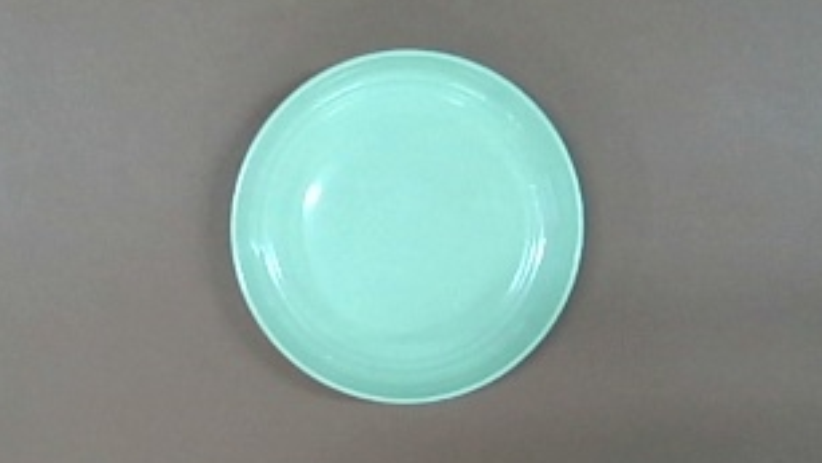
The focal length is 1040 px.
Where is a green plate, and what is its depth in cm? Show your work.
Position in the image: (408, 210)
Edge pixels: (231, 227), (582, 227)
Span in the image = 582 - 231 = 351 px
Physical span: about 19.9 cm
Depth = focal length * physical span / span in the image = 1040 * 19.9 / 351 = 59.0 cm
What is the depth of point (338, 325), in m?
0.61
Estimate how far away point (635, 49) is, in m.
0.60
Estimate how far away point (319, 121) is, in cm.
59.8
